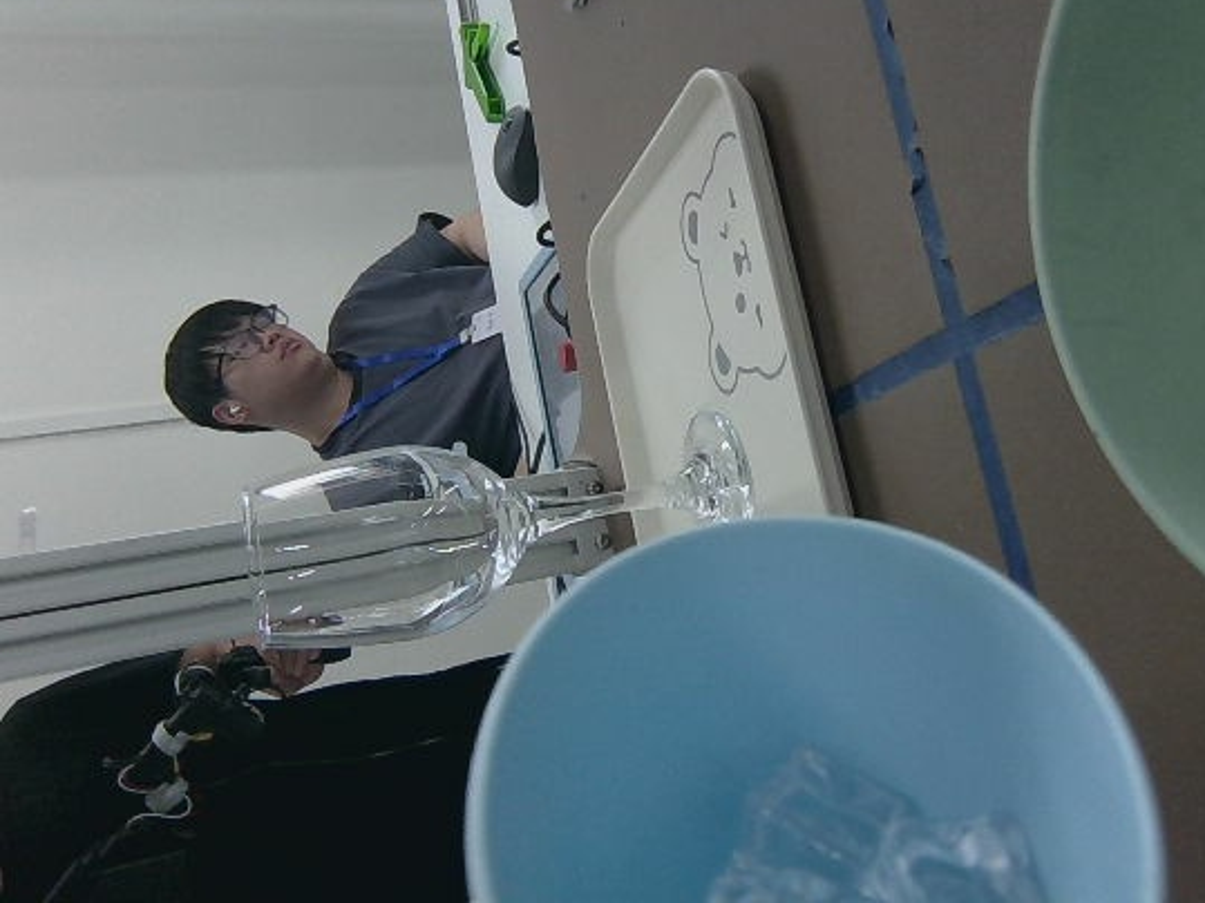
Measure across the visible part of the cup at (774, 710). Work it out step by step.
Physical size ≈ 10.2 cm
Opposite edges: (486, 710), (1121, 710)
Apparent size = 1121 - 486 = 635 px
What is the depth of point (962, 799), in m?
0.189
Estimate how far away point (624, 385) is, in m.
0.576
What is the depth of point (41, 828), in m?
1.074
